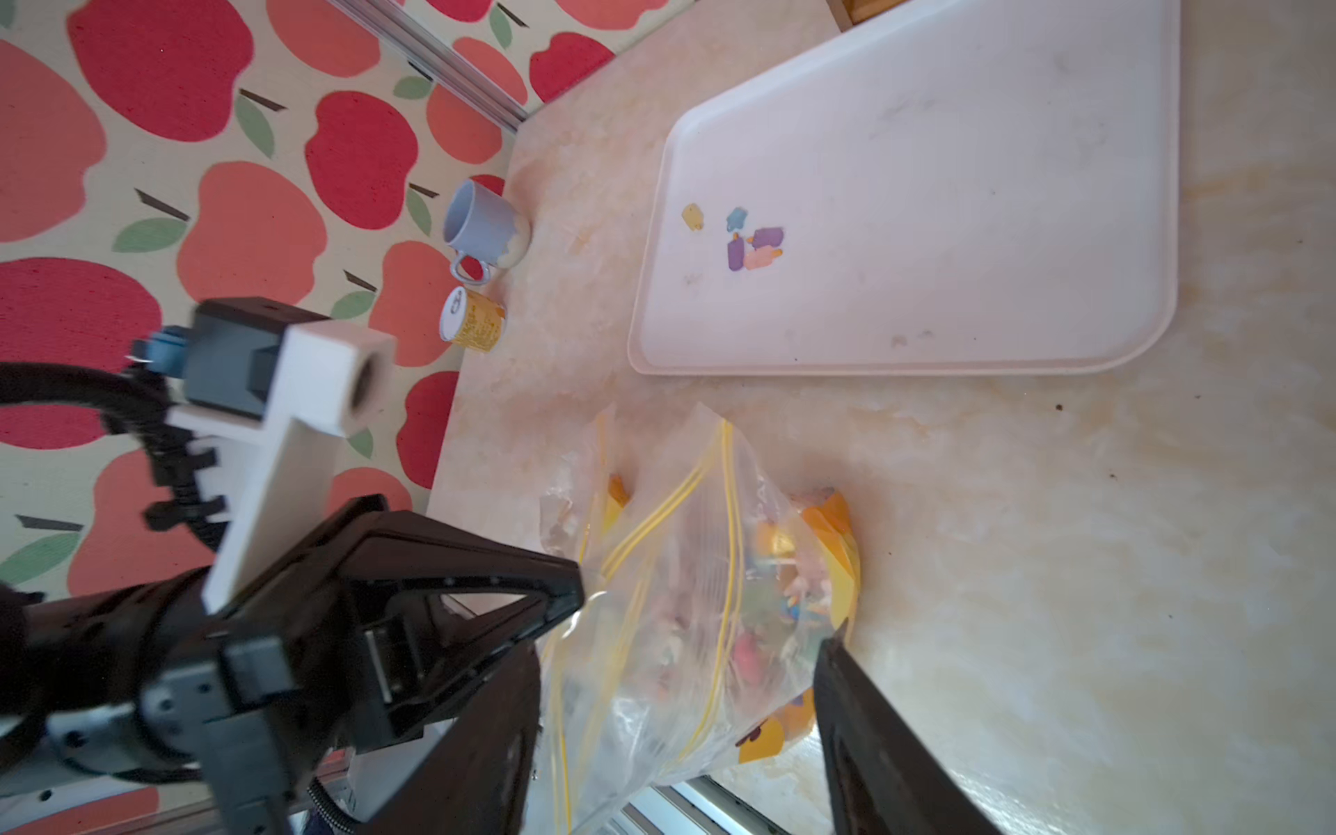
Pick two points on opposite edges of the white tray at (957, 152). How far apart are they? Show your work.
Real size ≈ 39.7 cm
Edges: (657, 187), (1177, 187)
Size in pixels = 1177 − 657 = 520 px
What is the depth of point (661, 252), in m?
0.48
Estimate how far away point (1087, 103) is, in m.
0.27
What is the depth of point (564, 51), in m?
0.70
